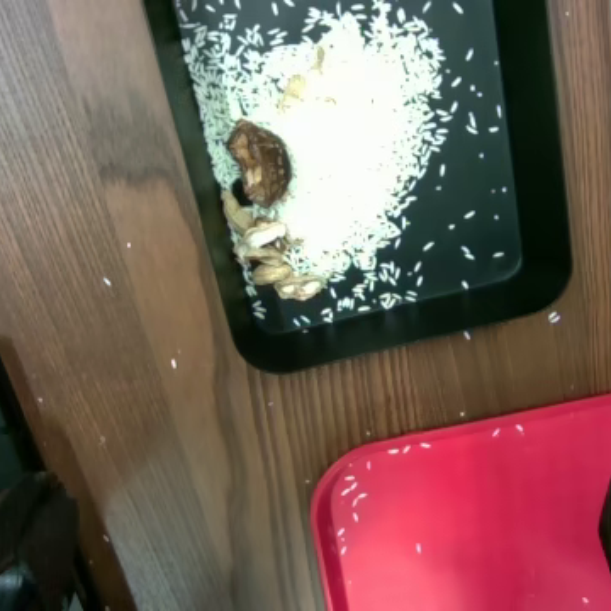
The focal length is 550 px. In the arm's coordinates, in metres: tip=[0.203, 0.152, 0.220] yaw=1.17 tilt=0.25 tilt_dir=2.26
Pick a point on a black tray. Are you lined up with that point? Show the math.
Black tray: pixel (525, 102)
Going straight down, the gripper lands at: (290, 272)
Error right in the image ~ 0.133 m
Error up in the image ~ 0.096 m
Image right, in the arm's axes = (cos(yaw), sin(yaw)) = (cos(1.17), sin(1.17)) = (0.390, 0.921)
Image up, in the arm's axes = (-sin(yaw), cos(yaw)) = (-0.921, 0.390)
Move = error right * image right + error up * image up = 0.133 * (0.390, 0.921) + 0.096 * (-0.921, 0.390) = (-0.037, 0.160) m
New position = tip + move = (0.203, 0.152) + (-0.037, 0.160) = (0.166, 0.312) m
Distance to move = sqrt((-0.037)**2 + 0.160**2) = 0.164 m
Lined up (within 0.02 m)? 0.164 >= 0.02, so no
